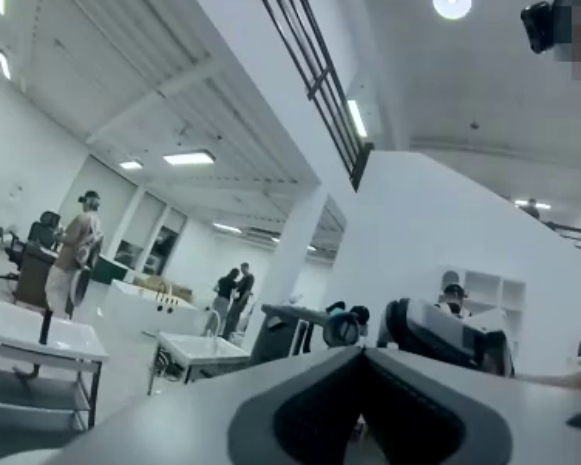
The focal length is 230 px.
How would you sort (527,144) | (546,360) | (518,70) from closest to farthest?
1. (546,360)
2. (518,70)
3. (527,144)

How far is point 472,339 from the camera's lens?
14.2 cm

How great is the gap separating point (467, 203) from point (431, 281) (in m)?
1.198

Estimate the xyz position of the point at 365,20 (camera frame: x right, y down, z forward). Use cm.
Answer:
(86.0, -309.2, 258.1)

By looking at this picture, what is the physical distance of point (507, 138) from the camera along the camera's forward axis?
3.402 m

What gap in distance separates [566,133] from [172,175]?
8.255 metres

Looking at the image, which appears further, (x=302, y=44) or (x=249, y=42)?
(x=302, y=44)

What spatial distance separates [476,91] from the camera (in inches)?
119.16

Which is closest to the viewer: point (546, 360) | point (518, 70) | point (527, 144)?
point (546, 360)

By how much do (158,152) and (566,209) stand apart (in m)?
8.678

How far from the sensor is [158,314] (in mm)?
3762

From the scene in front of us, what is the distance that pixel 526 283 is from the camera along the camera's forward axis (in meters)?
1.670

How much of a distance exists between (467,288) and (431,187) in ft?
4.819

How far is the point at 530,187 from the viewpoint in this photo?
3.463 meters

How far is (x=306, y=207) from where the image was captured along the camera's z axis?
2552 millimetres

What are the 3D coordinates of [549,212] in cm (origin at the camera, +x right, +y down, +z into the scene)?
(578.5, -52.9, 321.0)

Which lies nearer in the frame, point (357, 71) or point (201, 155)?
point (201, 155)

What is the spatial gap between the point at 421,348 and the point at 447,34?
4.563 meters

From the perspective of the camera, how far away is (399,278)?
244.0 centimetres

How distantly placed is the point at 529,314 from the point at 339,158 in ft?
9.559

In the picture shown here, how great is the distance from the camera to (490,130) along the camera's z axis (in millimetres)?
3536

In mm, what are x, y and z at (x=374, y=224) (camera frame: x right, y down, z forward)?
(1106, -109, 2946)

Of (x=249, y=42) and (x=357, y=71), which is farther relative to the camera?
(x=357, y=71)
